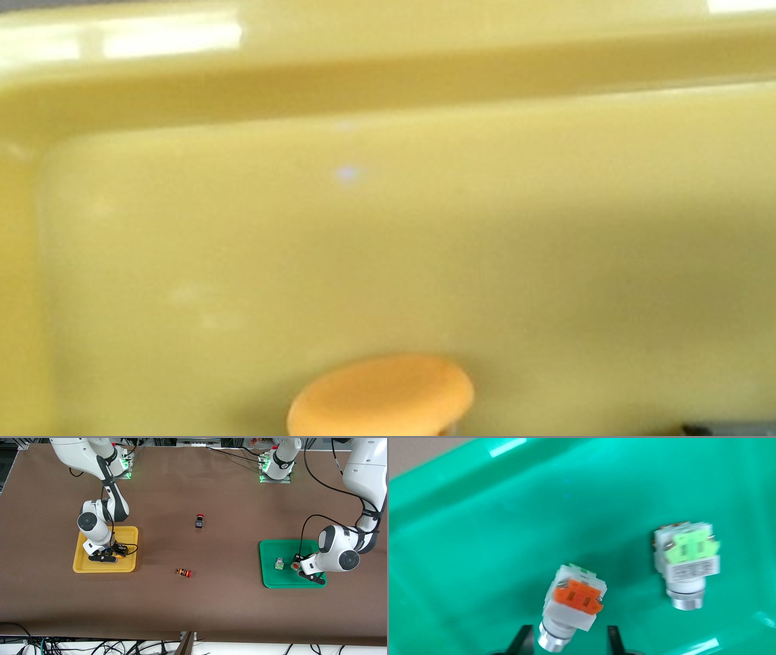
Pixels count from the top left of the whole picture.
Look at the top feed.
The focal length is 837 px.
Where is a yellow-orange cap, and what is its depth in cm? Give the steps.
Pixel: (384, 422)
Edges: (287, 428), (472, 398)
Size in pixels = sqrt((472 - 287)^2 + (428 - 398)^2) = 187 px
Physical size ≈ 3.7 cm
Distance from the camera = focal length * physical size / size in pixels = 837 * 3.7 / 187 = 16.6 cm
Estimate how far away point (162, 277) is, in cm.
18.9
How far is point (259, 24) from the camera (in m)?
0.159
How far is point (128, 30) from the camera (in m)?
0.158
